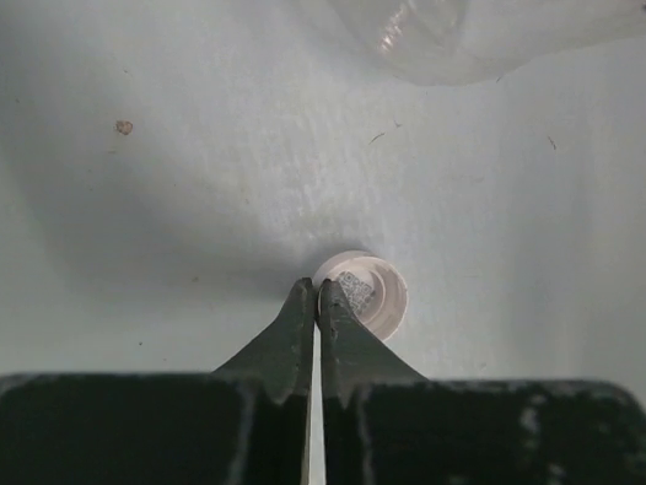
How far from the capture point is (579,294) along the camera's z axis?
0.194 m

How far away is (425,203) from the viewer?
0.161 metres

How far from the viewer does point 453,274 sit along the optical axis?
171 millimetres

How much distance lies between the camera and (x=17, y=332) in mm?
128

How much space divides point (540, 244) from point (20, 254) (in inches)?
6.77

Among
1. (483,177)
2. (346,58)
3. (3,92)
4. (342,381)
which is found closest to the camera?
(342,381)

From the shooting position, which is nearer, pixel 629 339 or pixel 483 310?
pixel 483 310

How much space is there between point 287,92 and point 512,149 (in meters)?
0.083

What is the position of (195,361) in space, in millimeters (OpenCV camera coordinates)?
(-39, 36, 147)

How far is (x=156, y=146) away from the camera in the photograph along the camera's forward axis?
130mm

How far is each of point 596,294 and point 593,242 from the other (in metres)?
0.023

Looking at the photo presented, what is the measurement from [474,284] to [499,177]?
0.039 metres

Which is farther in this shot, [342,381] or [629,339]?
[629,339]

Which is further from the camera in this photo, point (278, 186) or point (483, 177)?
point (483, 177)

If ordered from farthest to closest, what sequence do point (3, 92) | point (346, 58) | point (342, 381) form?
point (346, 58), point (3, 92), point (342, 381)

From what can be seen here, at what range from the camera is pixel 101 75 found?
0.122 m

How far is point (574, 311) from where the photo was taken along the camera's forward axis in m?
0.196

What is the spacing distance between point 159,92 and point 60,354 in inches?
3.04

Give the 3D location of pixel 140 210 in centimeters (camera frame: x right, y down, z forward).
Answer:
(-5.0, -0.9, 13.2)

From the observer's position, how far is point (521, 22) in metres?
0.158

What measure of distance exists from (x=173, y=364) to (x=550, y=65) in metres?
0.160

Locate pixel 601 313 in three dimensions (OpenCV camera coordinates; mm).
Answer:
(118, 30, 201)

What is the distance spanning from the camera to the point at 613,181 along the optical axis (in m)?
0.187
